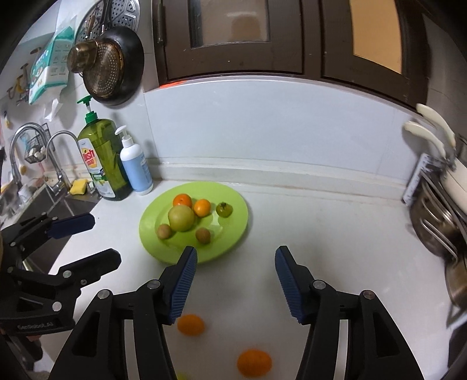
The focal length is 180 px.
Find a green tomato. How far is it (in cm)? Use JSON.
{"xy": [224, 209], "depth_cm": 33.9}
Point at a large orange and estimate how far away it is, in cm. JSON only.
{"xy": [182, 198], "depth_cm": 34.9}
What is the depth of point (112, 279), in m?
0.25
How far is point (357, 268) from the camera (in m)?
0.24
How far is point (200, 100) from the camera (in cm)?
33.7
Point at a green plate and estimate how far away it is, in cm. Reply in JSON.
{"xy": [227, 231], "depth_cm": 31.5}
